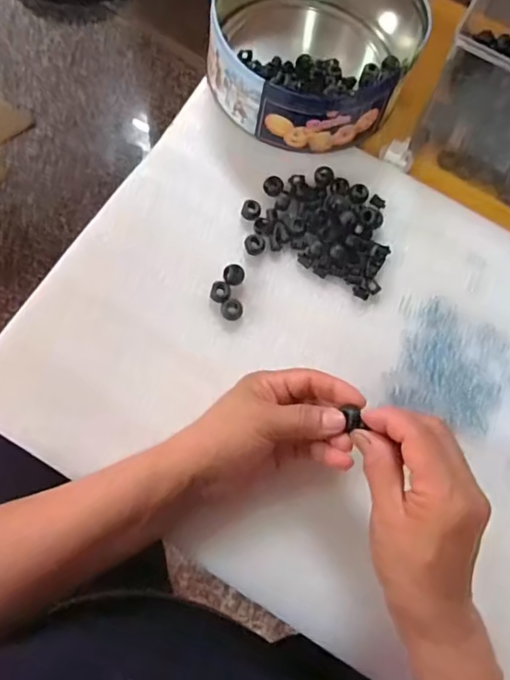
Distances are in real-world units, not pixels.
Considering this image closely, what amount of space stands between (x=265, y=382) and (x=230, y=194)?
0.181m

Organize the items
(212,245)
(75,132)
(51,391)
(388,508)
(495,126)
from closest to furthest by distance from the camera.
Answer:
(388,508) → (51,391) → (212,245) → (495,126) → (75,132)

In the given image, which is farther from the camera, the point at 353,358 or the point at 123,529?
the point at 353,358

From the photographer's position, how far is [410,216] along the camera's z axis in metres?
0.469

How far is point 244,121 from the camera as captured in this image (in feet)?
1.535

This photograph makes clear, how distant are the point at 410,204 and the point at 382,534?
0.949ft

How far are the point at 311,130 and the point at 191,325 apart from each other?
7.90 inches

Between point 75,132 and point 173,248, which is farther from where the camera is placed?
point 75,132

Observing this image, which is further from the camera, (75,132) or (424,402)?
(75,132)

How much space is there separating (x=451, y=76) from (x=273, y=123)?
0.626ft

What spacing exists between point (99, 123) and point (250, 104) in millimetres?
747

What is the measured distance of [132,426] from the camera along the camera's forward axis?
16.23 inches

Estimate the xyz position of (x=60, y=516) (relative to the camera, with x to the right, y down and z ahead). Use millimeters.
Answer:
(-125, 113, 340)

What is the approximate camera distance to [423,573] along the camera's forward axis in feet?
0.987

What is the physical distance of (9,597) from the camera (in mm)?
317

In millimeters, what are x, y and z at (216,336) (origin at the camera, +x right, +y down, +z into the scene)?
(-32, -3, 430)

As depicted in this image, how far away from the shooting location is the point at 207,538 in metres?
0.384

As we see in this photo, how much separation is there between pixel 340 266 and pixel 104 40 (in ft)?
3.175

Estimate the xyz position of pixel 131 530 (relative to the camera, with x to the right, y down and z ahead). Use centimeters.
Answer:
(-8.1, 12.3, 34.8)

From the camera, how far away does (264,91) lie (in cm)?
41.8

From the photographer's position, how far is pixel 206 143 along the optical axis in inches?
18.29

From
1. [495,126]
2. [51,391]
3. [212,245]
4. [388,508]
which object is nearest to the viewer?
[388,508]

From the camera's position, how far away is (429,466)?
305mm
